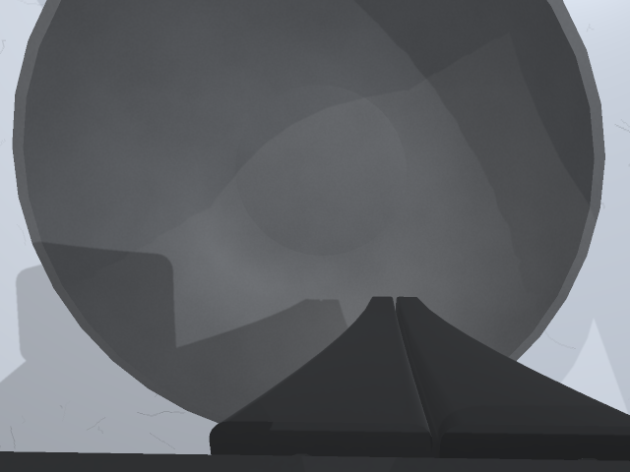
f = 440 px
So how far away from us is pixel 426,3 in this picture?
about 13.4 cm

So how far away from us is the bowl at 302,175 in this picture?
about 17.3 cm

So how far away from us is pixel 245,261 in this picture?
about 18.3 cm

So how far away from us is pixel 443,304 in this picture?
about 16.4 cm

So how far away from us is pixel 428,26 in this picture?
about 13.9 cm

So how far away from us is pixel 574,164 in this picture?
about 12.3 cm

